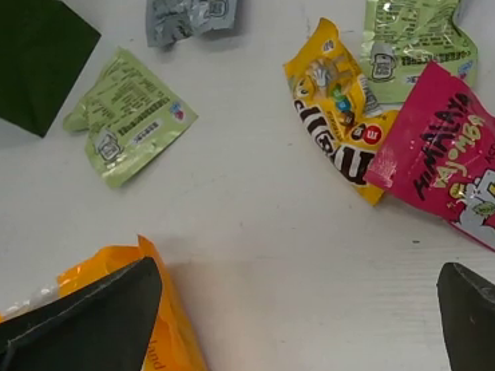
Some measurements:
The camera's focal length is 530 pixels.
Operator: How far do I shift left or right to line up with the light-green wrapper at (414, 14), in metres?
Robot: right 0.071 metres
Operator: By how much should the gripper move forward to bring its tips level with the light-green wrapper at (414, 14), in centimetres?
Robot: 26.4 centimetres
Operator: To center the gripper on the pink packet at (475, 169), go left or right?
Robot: right
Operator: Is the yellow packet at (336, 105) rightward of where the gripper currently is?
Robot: yes
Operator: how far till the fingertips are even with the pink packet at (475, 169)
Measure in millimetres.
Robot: 147 millimetres
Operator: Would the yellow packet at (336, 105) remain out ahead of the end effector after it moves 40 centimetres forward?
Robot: no
